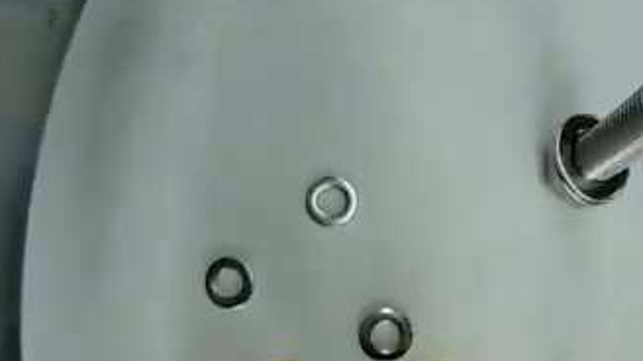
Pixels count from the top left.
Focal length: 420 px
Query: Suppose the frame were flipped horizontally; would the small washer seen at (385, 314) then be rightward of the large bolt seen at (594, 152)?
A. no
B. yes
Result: B
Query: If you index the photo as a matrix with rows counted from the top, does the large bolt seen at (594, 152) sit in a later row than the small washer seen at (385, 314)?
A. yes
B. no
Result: B
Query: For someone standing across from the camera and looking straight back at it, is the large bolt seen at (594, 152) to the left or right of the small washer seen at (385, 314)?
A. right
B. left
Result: B
